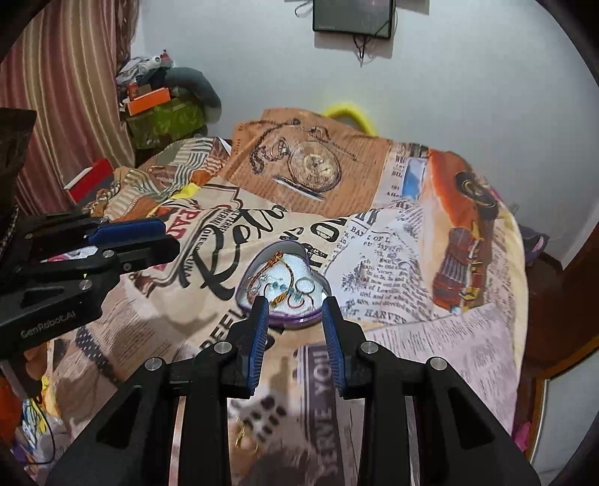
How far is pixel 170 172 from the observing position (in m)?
0.85

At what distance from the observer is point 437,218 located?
0.39 meters

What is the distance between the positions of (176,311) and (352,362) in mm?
249

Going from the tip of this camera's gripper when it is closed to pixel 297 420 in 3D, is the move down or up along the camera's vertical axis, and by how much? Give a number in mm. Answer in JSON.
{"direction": "down", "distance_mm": 107}

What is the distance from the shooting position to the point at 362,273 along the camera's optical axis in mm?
281

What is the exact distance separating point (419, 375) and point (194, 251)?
0.30m

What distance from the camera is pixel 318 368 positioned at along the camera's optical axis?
18.0 cm

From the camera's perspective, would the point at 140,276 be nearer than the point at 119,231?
No

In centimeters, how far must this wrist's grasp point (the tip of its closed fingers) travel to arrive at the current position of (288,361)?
9.3

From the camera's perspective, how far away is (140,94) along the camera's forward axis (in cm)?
97.1

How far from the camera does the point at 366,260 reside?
296mm

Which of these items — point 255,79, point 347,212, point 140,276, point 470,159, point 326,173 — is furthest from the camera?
point 255,79

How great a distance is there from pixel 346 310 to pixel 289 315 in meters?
0.07

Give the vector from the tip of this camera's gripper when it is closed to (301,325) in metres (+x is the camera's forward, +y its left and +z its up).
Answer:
(0.106, -0.009, -0.046)

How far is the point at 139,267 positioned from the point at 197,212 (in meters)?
0.26

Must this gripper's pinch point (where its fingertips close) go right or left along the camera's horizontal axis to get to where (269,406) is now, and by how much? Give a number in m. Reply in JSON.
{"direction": "left", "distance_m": 0.020}

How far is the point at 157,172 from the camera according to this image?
85.9 centimetres

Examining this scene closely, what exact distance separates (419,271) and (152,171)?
1.07 m

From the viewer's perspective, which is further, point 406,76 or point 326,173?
point 406,76

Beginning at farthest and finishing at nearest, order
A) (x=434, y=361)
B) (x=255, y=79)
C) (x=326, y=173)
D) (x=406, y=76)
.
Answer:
(x=255, y=79)
(x=406, y=76)
(x=326, y=173)
(x=434, y=361)

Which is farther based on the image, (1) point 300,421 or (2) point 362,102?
(2) point 362,102

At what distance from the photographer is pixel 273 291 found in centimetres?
24.6

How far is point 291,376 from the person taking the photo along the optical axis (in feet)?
0.58

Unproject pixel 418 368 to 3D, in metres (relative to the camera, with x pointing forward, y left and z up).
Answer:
(0.066, -0.045, -0.044)

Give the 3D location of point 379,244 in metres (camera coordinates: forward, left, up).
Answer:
(0.315, -0.125, 0.004)

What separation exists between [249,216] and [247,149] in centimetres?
21.1

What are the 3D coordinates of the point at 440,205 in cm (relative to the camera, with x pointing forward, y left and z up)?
(44.1, -33.5, 9.5)
